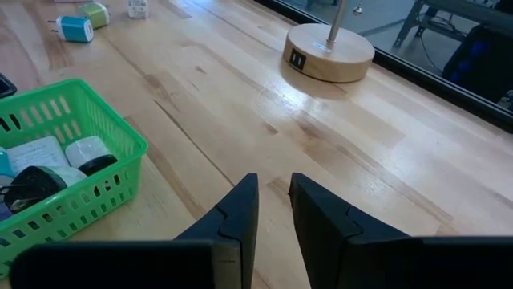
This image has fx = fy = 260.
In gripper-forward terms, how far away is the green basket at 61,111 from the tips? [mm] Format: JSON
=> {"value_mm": 122}
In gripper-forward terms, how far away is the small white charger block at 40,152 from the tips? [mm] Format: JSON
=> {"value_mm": 87}
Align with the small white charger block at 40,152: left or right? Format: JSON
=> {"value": "left"}
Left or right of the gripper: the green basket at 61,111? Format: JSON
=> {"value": "left"}
